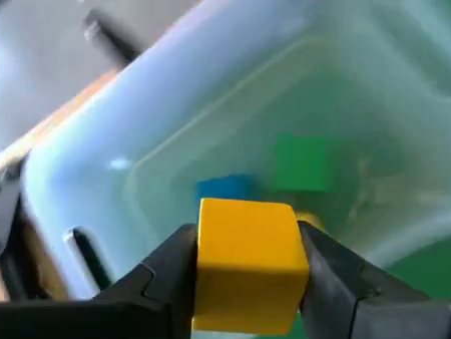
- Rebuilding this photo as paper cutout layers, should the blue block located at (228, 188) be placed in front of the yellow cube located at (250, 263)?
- No
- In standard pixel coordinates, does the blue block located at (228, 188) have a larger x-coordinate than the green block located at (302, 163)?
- No
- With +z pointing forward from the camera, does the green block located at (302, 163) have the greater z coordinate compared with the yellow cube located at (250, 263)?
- Yes
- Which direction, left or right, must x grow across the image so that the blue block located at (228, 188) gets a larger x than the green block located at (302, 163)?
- Left
